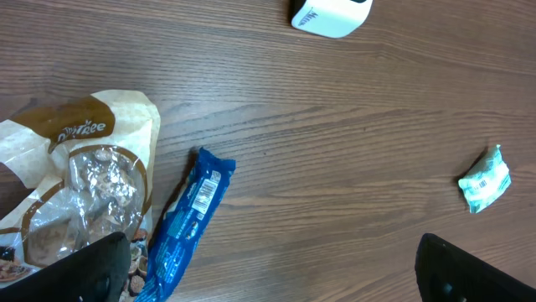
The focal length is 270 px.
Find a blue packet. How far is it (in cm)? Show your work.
Pixel: (188, 214)
Edges: (163, 220), (199, 238)
Size in pixels = sqrt((199 - 163)**2 + (238 - 220)**2) = 40 px
Actual size ~ 4.4 cm
Depth = focal length * actual size / size in pixels = 270 * 4.4 / 40 = 29.7 cm
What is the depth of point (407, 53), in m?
0.452
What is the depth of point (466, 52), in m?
0.513
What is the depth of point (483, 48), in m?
0.532
